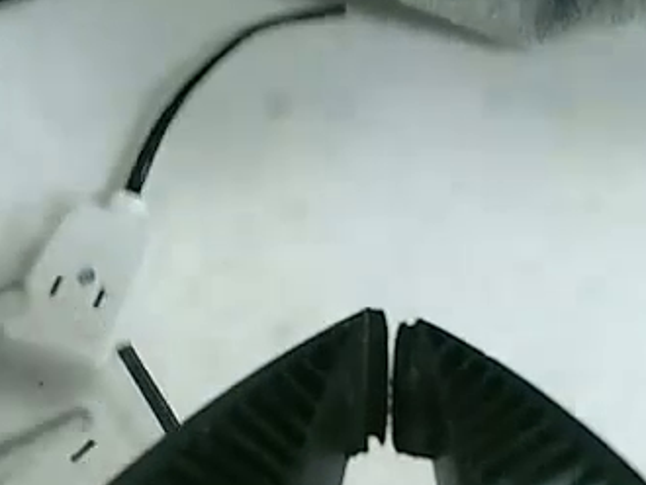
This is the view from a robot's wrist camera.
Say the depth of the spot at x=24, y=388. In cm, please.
Approx. 26.4 cm.
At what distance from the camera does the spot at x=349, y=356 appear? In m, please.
Approx. 0.121 m.
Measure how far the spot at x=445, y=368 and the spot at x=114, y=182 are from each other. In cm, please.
Approx. 20.4 cm.
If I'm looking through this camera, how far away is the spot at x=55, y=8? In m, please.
Approx. 0.332 m.
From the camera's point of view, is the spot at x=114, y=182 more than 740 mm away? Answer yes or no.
No.
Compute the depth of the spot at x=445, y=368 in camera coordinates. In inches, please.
Approx. 4.6 in.
